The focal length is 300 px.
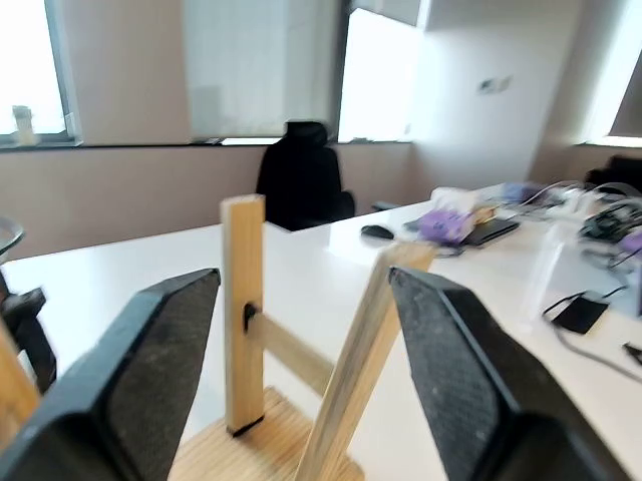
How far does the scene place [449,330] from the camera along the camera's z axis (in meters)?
0.067

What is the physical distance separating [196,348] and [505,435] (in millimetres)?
74

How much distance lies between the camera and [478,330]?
63 millimetres

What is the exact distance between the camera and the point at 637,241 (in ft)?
2.410

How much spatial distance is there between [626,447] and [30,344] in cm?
54.7

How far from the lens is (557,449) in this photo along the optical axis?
4.7 cm

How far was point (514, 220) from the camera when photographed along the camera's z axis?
1035mm

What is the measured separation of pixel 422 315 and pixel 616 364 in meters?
0.516

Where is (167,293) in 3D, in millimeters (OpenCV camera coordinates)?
(-36, 9, 75)

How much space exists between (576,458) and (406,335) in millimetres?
48

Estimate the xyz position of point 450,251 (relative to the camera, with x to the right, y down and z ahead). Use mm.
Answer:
(345, -17, 780)

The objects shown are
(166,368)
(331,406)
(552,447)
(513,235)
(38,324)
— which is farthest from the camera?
(513,235)

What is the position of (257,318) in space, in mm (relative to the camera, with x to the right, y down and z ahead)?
(-45, 46, 233)

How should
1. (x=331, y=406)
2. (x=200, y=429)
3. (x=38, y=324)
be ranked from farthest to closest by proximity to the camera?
(x=200, y=429)
(x=38, y=324)
(x=331, y=406)

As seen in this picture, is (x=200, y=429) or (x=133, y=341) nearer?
(x=133, y=341)

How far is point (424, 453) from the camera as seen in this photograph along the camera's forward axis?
0.294m

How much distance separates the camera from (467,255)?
76.3 centimetres

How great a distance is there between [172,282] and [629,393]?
1.719 ft

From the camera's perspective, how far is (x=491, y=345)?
60 millimetres

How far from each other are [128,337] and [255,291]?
0.557 feet

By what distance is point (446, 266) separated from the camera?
0.697 meters

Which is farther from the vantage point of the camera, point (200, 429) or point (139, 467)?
point (200, 429)
